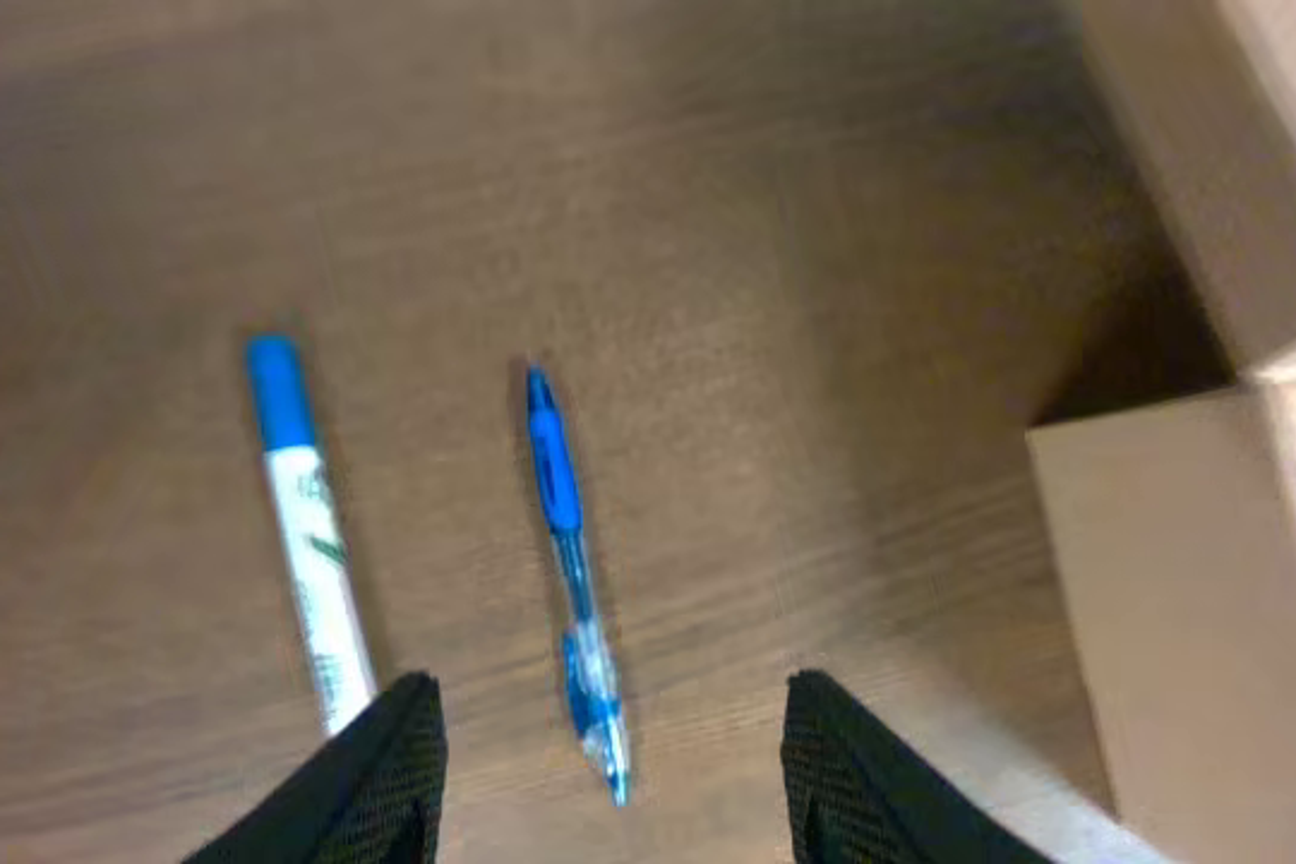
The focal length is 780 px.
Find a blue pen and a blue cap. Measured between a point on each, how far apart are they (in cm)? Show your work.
Blue pen: at (586, 656), depth ≈ 25.8 cm
Blue cap: at (282, 409), depth ≈ 25.8 cm
Gap across the image ≈ 13.0 cm
Depth gap = 25.8 − 25.8 = 0.0 cm
Total distance = √(gap across the image² + depth gap²) = √(13.0² + 0.0²) = 13.0 cm
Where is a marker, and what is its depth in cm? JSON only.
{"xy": [294, 457], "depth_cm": 25.5}
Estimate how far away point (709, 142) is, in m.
0.279
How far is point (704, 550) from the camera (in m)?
0.266
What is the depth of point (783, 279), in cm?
27.4
